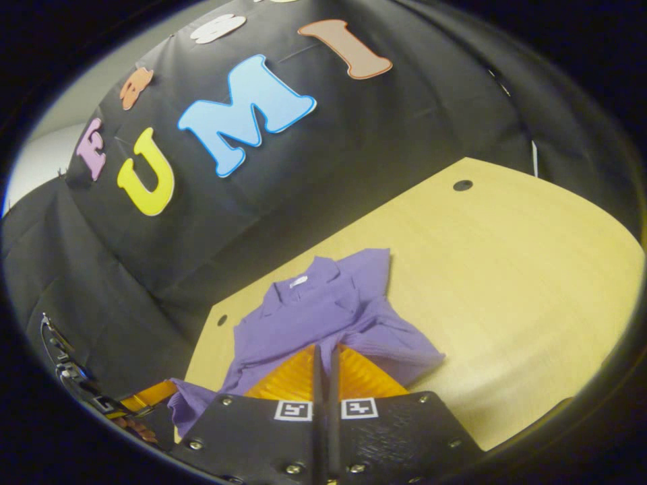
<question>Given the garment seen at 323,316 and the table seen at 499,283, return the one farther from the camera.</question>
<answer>the garment</answer>
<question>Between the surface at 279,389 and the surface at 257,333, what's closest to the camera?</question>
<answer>the surface at 279,389</answer>
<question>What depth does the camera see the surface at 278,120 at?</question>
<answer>45.6 centimeters</answer>
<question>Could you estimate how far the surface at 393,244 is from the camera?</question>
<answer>43.0 centimeters</answer>
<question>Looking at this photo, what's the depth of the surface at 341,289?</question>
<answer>39.9 centimeters</answer>
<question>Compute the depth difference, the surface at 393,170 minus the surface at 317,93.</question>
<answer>12.3 centimeters</answer>
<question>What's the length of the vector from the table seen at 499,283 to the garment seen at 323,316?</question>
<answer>29.2 centimeters</answer>
